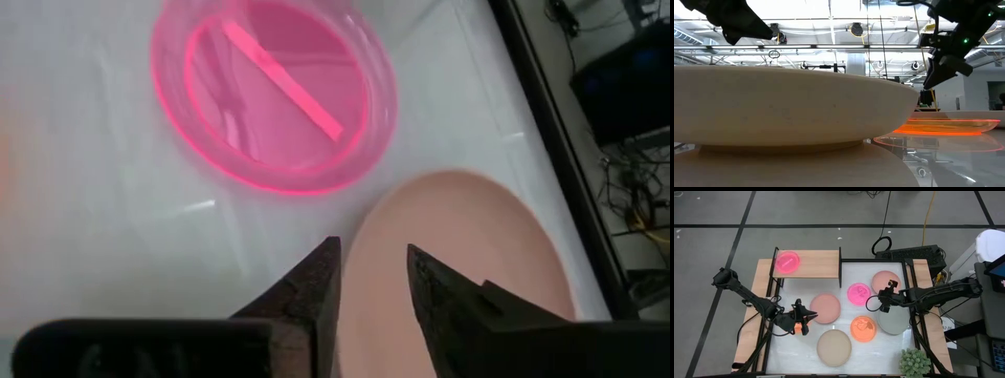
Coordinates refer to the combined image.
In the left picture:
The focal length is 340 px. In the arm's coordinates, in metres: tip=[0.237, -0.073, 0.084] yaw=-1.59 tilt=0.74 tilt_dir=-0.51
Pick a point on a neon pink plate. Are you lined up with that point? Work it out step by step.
Neon pink plate: at (275, 96)
Where the gripper would land if lowered vertically: (291, 266)
Offset right in the image ≈ -0.016 m
Offset up in the image ≈ 0.102 m
Image right, in the arm's axes = (cos(yaw), sin(yaw)) = (cos(-1.59), sin(-1.59)) = (-0.019, -1.000)
Image up, in the arm's axes = (-sin(yaw), cos(yaw)) = (1.000, -0.019)
Move = offset right * image right + offset up * image up = -0.016 * (-0.019, -1.000) + 0.102 * (1.000, -0.019) = (0.102, 0.014) m
Target = tip + move = (0.237, -0.073) + (0.102, 0.014) = (0.339, -0.059) m
Length of the move = sqrt(0.102^2 + 0.014^2) = 0.103 m
Lined up (within 0.02 m)? 0.103 >= 0.02, so no
